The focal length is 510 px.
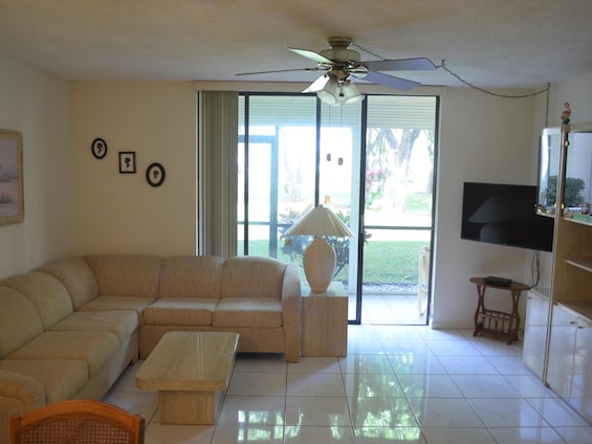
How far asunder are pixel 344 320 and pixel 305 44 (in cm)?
250

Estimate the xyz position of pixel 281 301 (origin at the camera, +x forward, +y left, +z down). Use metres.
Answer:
(4.87, 0.14, 0.76)

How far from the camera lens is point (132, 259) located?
5215 millimetres

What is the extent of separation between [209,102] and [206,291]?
199 cm

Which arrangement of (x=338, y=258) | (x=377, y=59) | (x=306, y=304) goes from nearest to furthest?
(x=377, y=59)
(x=306, y=304)
(x=338, y=258)

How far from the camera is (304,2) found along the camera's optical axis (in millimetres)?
2629

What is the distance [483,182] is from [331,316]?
2246mm

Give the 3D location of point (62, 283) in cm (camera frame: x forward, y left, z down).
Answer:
(447, 207, 54)

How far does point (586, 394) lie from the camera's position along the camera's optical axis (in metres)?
3.59

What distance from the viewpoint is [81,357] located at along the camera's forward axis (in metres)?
3.41

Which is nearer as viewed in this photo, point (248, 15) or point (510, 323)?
point (248, 15)

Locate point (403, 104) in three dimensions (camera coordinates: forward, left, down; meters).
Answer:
(5.70, -1.21, -1.32)

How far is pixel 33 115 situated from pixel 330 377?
3527mm

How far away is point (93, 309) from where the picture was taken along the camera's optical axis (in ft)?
14.8

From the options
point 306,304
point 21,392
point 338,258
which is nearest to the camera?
point 21,392

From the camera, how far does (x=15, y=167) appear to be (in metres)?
4.25

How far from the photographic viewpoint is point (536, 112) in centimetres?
538

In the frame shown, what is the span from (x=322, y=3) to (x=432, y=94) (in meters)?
2.97

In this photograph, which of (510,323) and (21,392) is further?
(510,323)

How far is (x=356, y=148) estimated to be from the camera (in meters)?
5.63

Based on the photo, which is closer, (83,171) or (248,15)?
(248,15)

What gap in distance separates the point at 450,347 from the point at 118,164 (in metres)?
3.92

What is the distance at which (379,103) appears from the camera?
5654 millimetres
